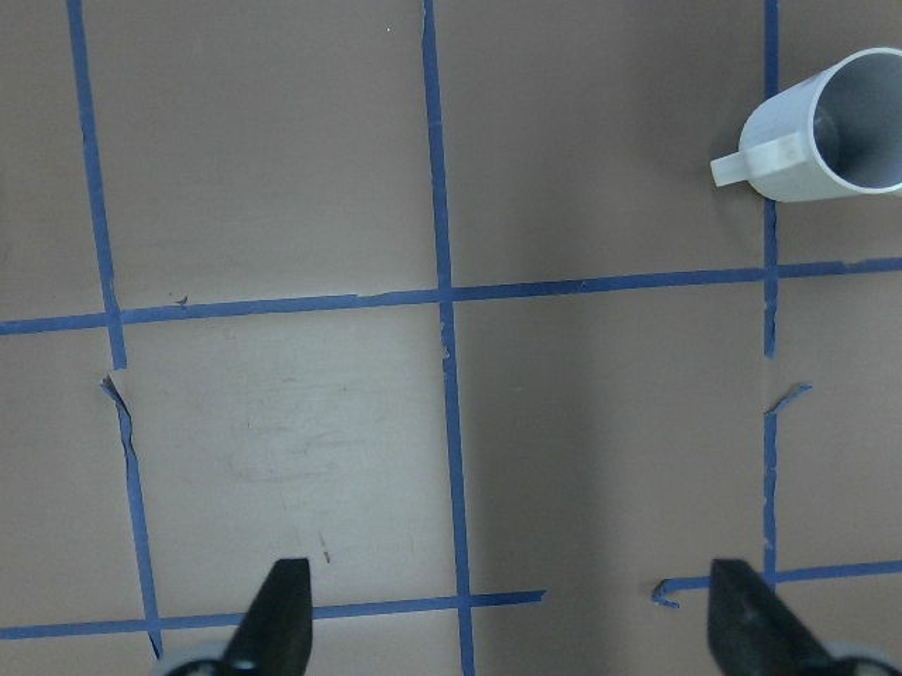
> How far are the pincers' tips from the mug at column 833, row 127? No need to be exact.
0.44 m
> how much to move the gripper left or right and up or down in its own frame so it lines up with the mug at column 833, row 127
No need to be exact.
0.25 m right, then 0.17 m up
